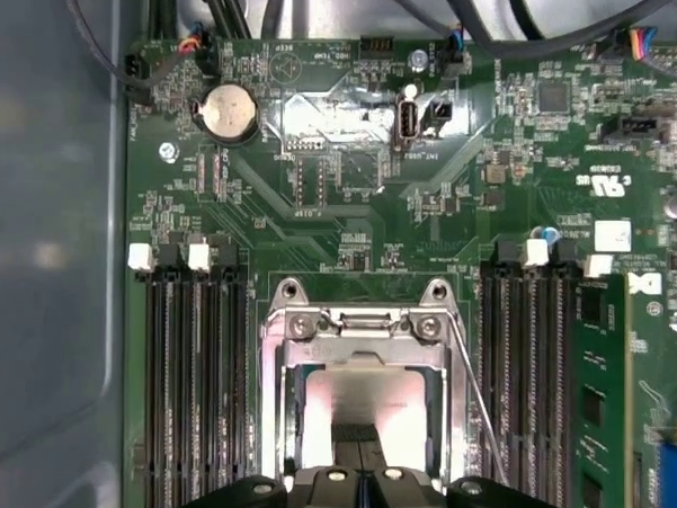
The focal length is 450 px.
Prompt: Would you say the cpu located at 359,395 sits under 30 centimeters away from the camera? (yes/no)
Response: yes

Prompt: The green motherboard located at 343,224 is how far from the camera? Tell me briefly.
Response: Close to 16.9 centimeters.

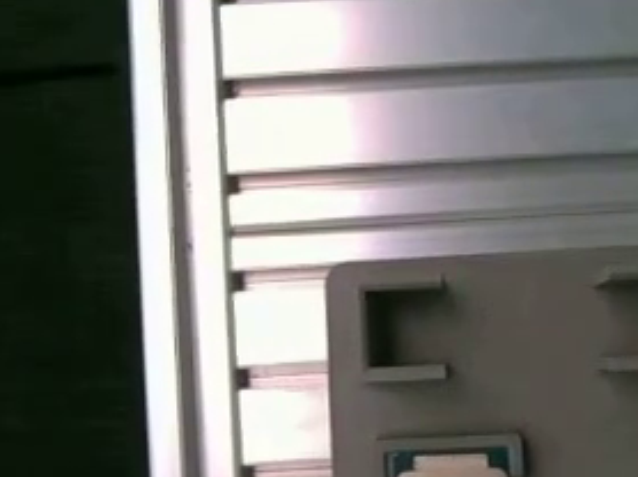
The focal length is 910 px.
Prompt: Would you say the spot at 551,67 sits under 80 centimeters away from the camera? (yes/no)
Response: yes

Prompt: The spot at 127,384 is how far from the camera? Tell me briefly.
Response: Close to 124.7 centimeters.

